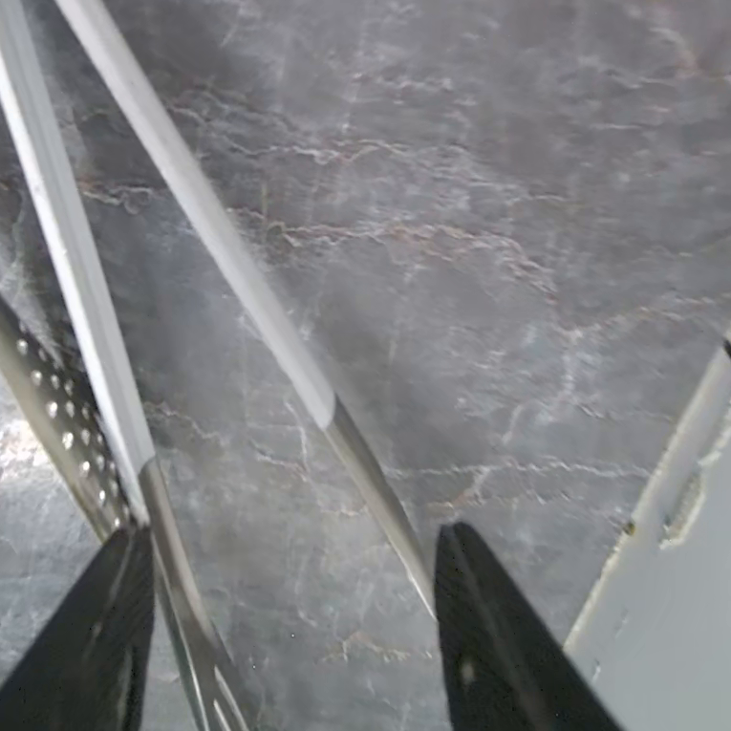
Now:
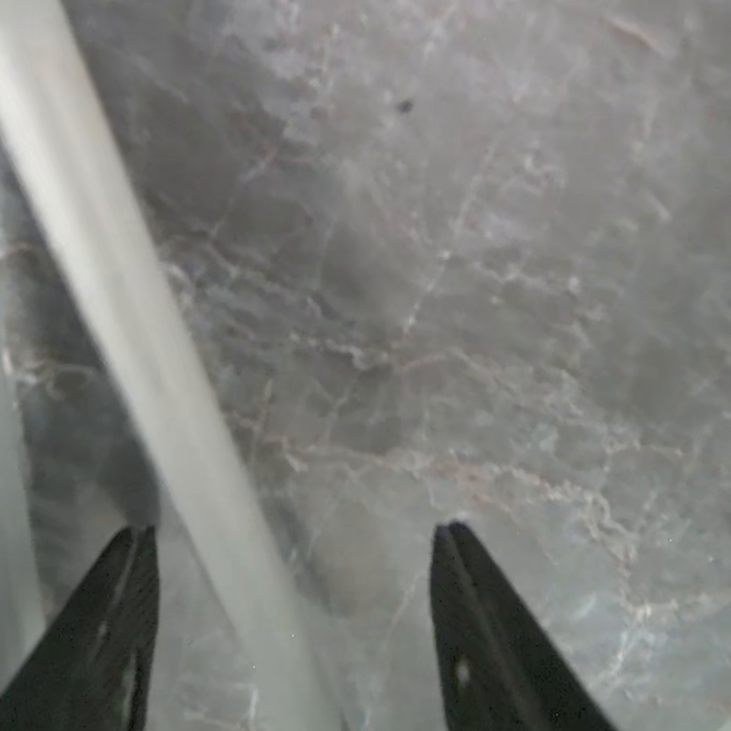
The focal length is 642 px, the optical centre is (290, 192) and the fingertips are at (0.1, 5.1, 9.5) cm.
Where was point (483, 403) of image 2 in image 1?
[410, 179]
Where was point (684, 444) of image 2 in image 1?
[562, 192]
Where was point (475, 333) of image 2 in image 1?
[391, 128]
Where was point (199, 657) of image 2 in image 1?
[257, 406]
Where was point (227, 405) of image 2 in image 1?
[239, 204]
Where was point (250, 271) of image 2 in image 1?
[236, 106]
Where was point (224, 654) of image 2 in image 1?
[275, 401]
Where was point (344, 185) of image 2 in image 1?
[282, 40]
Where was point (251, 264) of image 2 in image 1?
[236, 101]
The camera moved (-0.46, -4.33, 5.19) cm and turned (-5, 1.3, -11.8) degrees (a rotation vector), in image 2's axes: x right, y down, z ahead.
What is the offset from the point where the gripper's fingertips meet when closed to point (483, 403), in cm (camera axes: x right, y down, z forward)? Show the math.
Match in image 1: (410, 179)
Lens distortion: small
Corrected for the turn = (410, 179) rotated by (5, -1.3, 11.8) degrees = (401, 147)
Disparity in y = 147 - 403 = -256 px
Pixels from centre = 147 - 192 = -45 px
Depth = (focal length * move down - pixels from centre * move ahead) / disparity = (642 * (-4.33) - (-45) * 5.19) / (-256) = (-2779.86 - (-233.55)) / (-256) = -2546.31 / (-256) = 9.9 cm
Right of the camera: about 3.0 cm
Down from the camera: about 3.1 cm
Offset = (right, down, depth) - fingertips = (3.0, 3.1, 9.9) - (0.1, 5.1, 9.5) = (2.9, -2.0, 0.4) cm
Would closing now pinch that exact spot? maybe
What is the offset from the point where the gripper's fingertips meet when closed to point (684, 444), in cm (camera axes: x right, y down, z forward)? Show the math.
Match in image 1: (562, 192)
Lens distortion: small
Corrected for the turn = (562, 192) rotated by (5, -1.3, 11.8) degrees = (545, 190)
Disparity in y = 190 - 444 = -254 px
Pixels from centre = 190 - 192 = -2 px
Depth = (focal length * move down - pixels from centre * move ahead) / disparity = (642 * (-4.33) - (-2) * 5.19) / (-254) = (-2779.86 - (-10.38)) / (-254) = -2769.48 / (-254) = 10.9 cm
Right of the camera: about 6.7 cm
Down from the camera: about 4.0 cm
Offset = (right, down, depth) - fingertips = (6.7, 4.0, 10.9) - (0.1, 5.1, 9.5) = (6.6, -1.1, 1.4) cm
Would closing now pinch that exact spot? no
